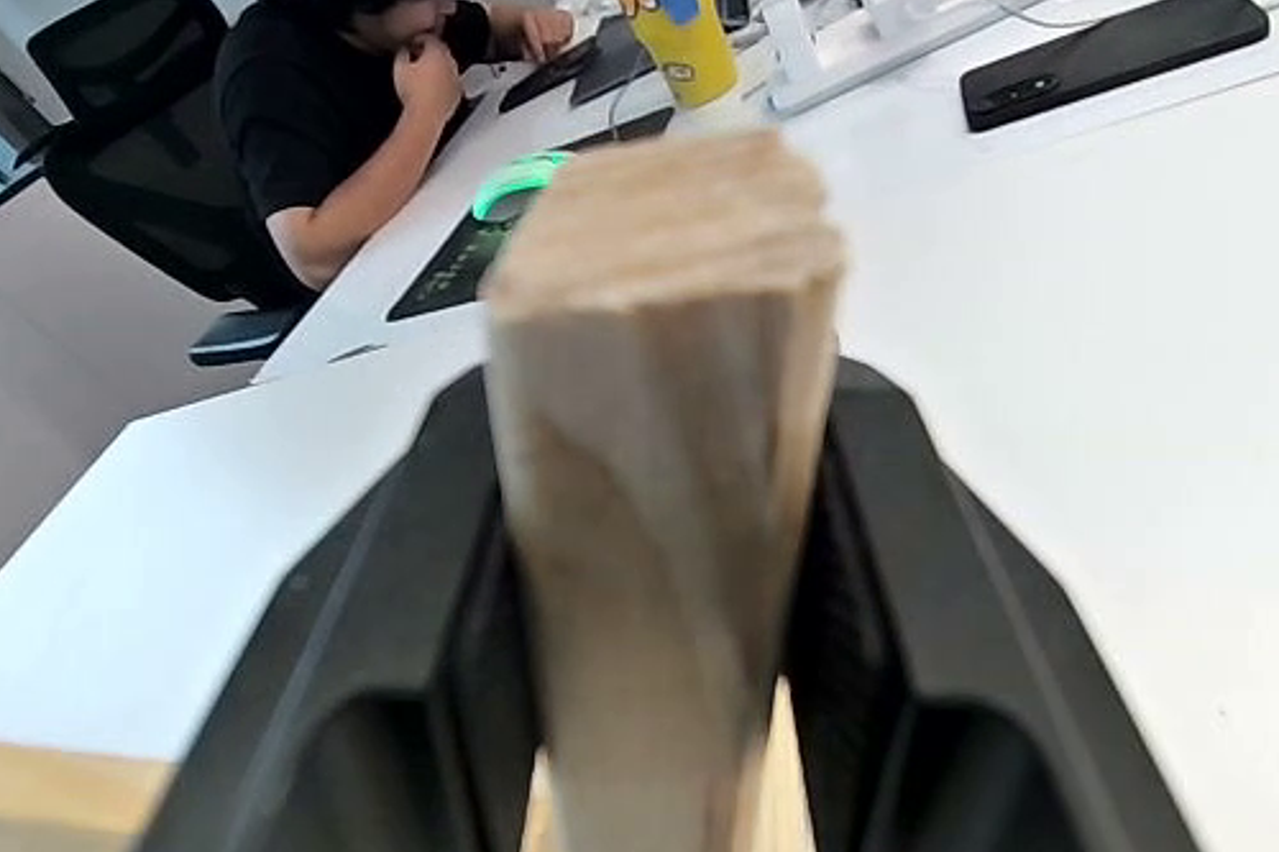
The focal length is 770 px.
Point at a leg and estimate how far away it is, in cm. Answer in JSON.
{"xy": [661, 433], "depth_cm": 6.0}
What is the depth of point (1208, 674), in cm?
22.2
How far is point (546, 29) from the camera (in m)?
1.141
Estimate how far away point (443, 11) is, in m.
1.025
